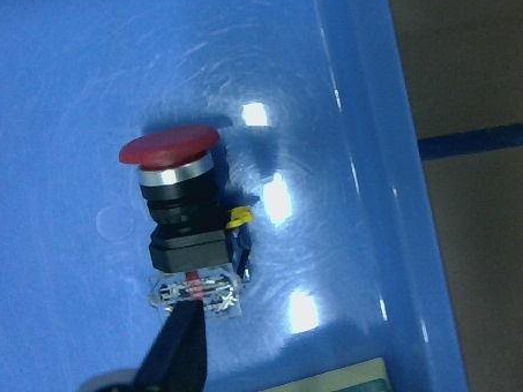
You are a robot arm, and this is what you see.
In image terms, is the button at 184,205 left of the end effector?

Yes.

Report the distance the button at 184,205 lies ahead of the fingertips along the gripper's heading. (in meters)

0.05

